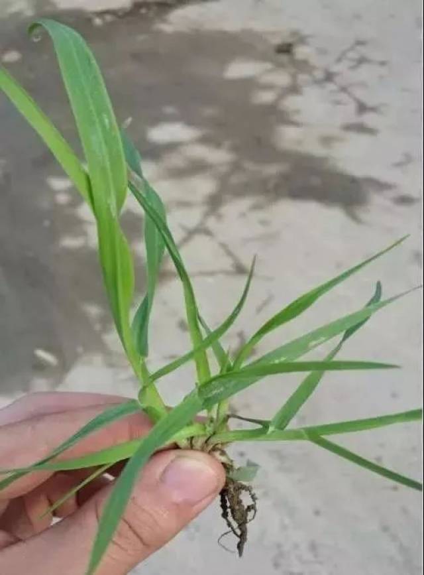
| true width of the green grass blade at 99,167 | 8 millimeters |
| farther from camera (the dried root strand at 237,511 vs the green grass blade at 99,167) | the dried root strand |
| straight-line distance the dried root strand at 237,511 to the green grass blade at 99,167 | 115 millimeters |
